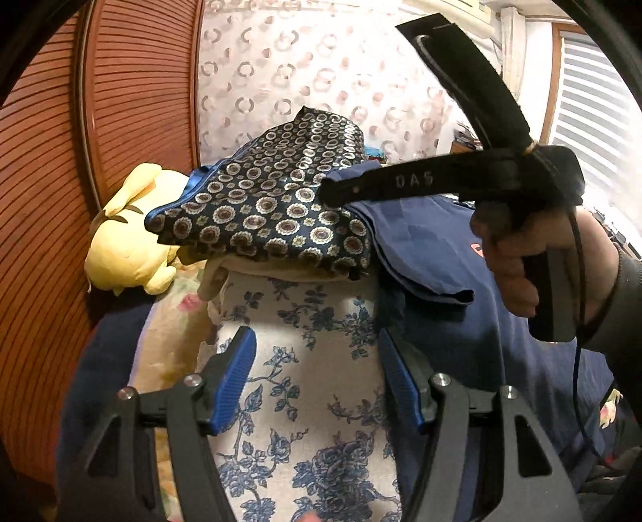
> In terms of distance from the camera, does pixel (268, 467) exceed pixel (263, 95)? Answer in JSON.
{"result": false}
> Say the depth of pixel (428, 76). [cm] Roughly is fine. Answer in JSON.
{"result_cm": 152}
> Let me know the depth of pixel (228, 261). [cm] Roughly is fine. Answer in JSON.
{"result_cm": 21}
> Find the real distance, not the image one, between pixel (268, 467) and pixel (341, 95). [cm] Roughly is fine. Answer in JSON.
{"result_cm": 222}
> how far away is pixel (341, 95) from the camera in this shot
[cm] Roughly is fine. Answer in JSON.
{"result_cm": 169}
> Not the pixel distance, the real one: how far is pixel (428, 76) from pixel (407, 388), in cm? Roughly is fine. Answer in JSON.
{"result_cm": 243}
